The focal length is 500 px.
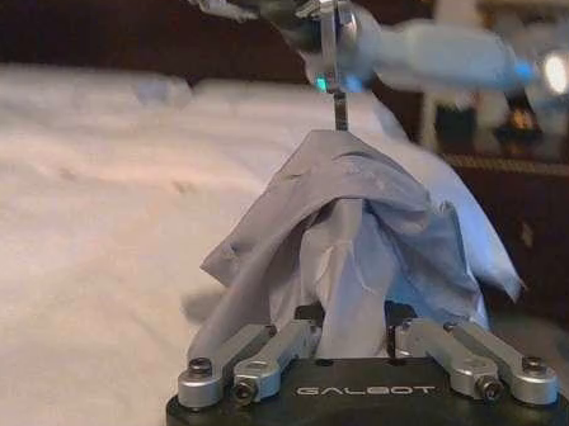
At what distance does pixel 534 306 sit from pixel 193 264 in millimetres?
1321

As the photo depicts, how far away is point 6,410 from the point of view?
48.6 centimetres

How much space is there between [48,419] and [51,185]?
655mm

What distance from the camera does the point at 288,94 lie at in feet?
5.948

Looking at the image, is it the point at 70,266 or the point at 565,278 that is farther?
the point at 565,278

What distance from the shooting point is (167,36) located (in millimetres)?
2028

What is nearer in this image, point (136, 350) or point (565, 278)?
point (136, 350)

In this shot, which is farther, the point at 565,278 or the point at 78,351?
the point at 565,278

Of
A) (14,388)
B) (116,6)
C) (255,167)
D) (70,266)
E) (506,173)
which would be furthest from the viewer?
(116,6)

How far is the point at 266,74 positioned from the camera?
6.574 feet

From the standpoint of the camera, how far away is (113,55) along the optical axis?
6.897ft

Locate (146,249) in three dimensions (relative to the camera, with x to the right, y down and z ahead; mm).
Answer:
(-214, 56, 801)

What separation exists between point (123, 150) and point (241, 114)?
44.2 cm

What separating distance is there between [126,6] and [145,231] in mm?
1488

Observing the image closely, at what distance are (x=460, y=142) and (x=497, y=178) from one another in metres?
0.185

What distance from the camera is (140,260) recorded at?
30.36 inches

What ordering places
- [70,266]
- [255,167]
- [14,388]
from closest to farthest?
[14,388] → [70,266] → [255,167]

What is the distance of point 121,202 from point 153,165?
0.526 ft

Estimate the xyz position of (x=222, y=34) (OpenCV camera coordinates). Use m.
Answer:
(-0.241, -0.705, 1.981)

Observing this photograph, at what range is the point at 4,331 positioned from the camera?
0.601 meters

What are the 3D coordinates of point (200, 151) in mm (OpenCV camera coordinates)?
(-187, -138, 1132)

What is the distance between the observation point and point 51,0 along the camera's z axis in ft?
6.774

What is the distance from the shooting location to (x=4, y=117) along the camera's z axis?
1.411 meters
